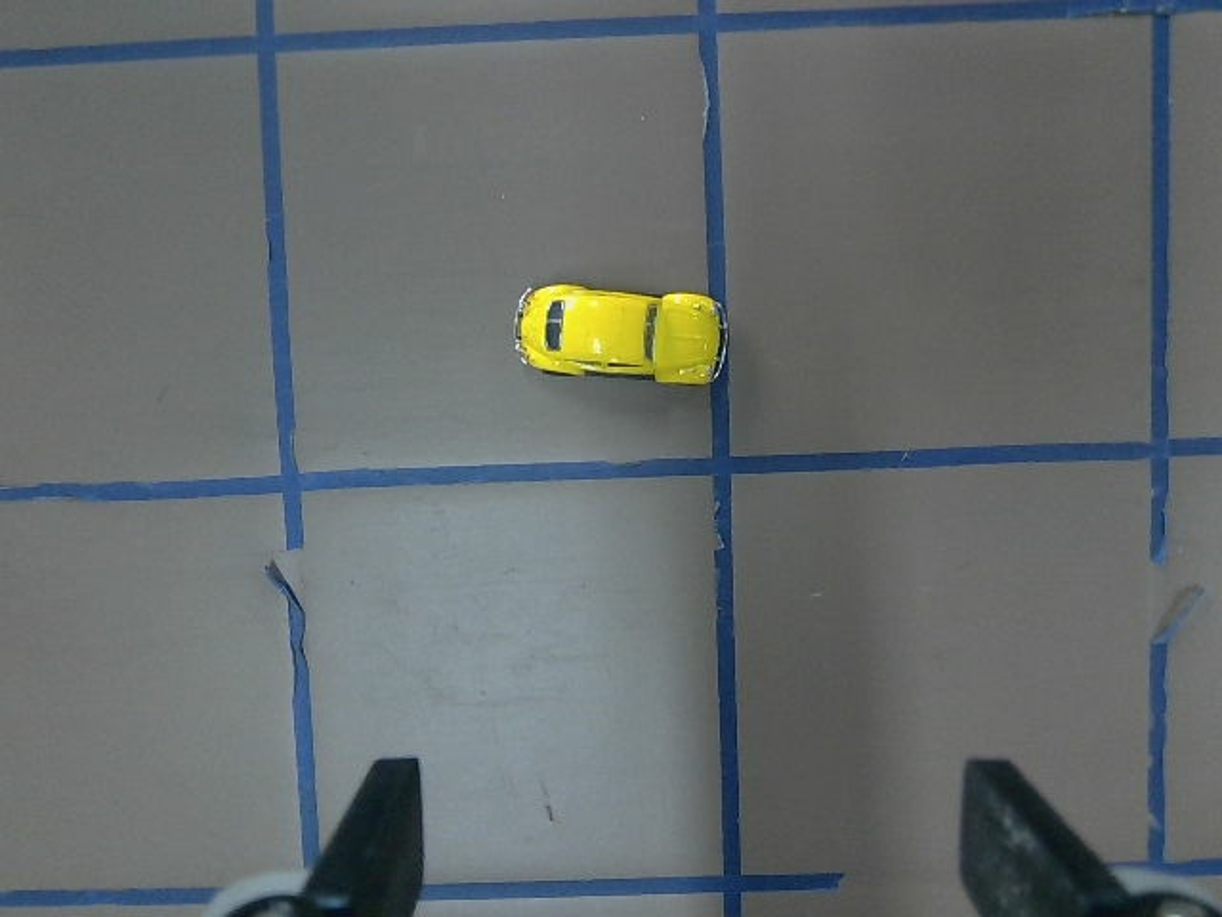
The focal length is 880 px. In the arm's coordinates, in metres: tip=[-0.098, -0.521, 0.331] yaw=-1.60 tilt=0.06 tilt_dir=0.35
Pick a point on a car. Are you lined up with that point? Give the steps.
Car: at (575, 329)
Where the gripper would land: (652, 533)
Gap right in the image ≈ -0.039 m
Gap up in the image ≈ 0.111 m
Image right, in the arm's axes = (cos(yaw), sin(yaw)) = (cos(-1.60), sin(-1.60)) = (-0.029, -1.000)
Image up, in the arm's axes = (-sin(yaw), cos(yaw)) = (1.000, -0.029)
Move = gap right · image right + gap up · image up = -0.039 · (-0.029, -1.000) + 0.111 · (1.000, -0.029) = (0.112, 0.036) m
Goal = tip + move = (-0.098, -0.521) + (0.112, 0.036) = (0.014, -0.485) m
Distance to move = √(0.112² + 0.036²) = 0.118 m
Lined up (within 0.02 m)? 0.118 ≥ 0.02, so no
